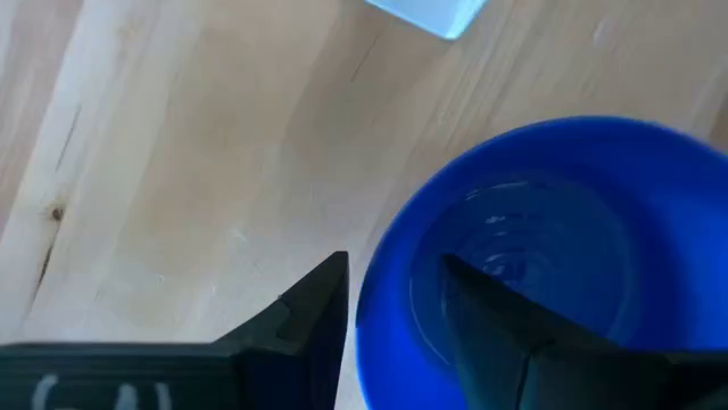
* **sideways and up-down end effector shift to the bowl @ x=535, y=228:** Right by 1.9 in / up by 0.2 in
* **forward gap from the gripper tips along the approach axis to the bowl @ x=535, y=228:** 0.9 in
